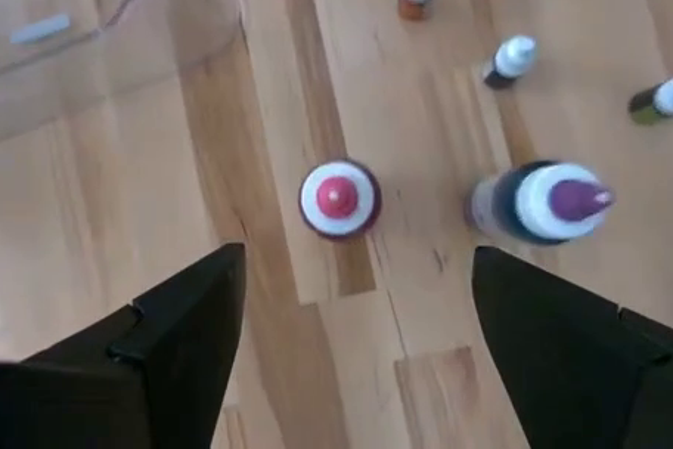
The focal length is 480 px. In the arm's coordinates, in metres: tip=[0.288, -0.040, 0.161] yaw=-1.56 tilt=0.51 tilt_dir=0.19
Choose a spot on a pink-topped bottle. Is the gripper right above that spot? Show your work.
Pink-topped bottle: at (340, 198)
Spot straight below the gripper: (374, 265)
Offset right in the picture ~ -0.011 m
Offset up in the picture ~ 0.024 m
Picture right, in the arm's axes = (cos(yaw), sin(yaw)) = (cos(-1.56), sin(-1.56)) = (0.011, -1.000)
Picture up, in the arm's axes = (-sin(yaw), cos(yaw)) = (1.000, 0.011)
Move = offset right * picture right + offset up * picture up = -0.011 * (0.011, -1.000) + 0.024 * (1.000, 0.011) = (0.024, 0.011) m
Target = tip + move = (0.288, -0.040) + (0.024, 0.011) = (0.312, -0.029) m
Length of the move = sqrt(0.024**2 + 0.011**2) = 0.026 m
Lined up (within 0.02 m)? 0.026 >= 0.02, so no
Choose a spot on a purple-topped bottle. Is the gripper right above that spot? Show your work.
Purple-topped bottle: at (543, 201)
Spot straight below the gripper: (374, 265)
Offset right in the picture ~ 0.061 m
Offset up in the picture ~ 0.022 m
Picture right, in the arm's axes = (cos(yaw), sin(yaw)) = (cos(-1.56), sin(-1.56)) = (0.011, -1.000)
Picture up, in the arm's axes = (-sin(yaw), cos(yaw)) = (1.000, 0.011)
Move = offset right * picture right + offset up * picture up = 0.061 * (0.011, -1.000) + 0.022 * (1.000, 0.011) = (0.023, -0.061) m
Target = tip + move = (0.288, -0.040) + (0.023, -0.061) = (0.311, -0.101) m
Length of the move = sqrt(0.023**2 + (-0.061)**2) = 0.065 m
Lined up (within 0.02 m)? 0.065 >= 0.02, so no
